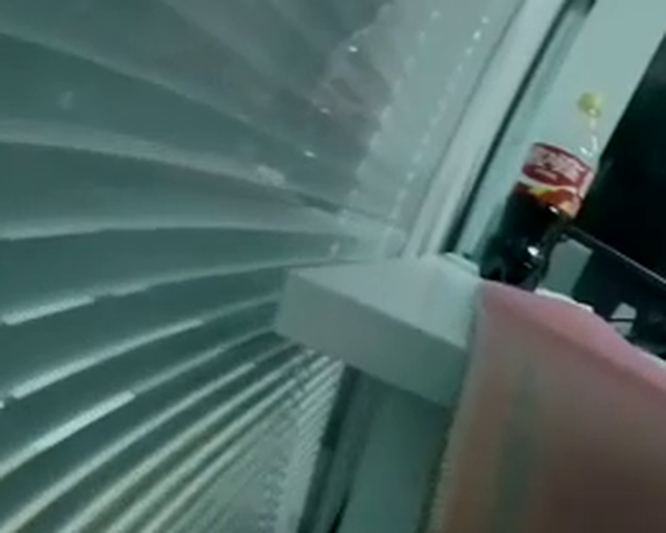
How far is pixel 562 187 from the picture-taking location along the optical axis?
371 mm

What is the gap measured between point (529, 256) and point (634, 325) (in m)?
0.344

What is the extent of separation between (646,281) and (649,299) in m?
0.106

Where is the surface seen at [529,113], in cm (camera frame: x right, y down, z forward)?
(39.0, -35.8, 78.3)

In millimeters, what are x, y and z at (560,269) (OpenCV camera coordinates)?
(386, -15, 606)

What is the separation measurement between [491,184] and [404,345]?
78.9cm

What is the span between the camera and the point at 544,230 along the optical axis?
383 millimetres

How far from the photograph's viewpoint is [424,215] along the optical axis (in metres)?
0.495

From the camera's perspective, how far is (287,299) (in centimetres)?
14.8

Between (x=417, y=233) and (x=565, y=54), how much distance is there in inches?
24.41

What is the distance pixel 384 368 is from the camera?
0.131 m

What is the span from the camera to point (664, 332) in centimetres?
50.0

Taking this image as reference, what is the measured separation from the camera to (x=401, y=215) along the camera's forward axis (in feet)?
1.503

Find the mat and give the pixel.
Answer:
[657,478]

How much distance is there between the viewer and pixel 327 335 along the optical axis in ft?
0.461
